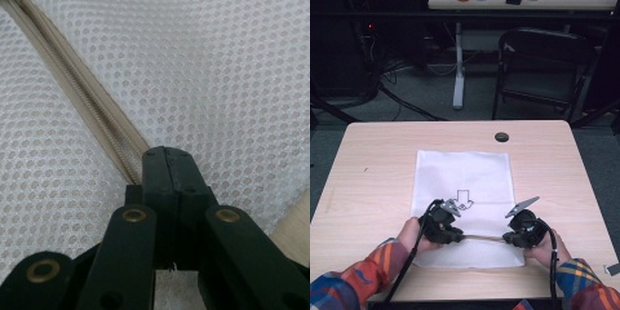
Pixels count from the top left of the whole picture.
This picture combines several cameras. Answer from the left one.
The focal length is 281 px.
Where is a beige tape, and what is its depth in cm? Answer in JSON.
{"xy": [80, 97], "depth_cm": 11.7}
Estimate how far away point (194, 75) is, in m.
0.121
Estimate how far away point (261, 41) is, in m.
0.119
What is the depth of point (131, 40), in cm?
12.6
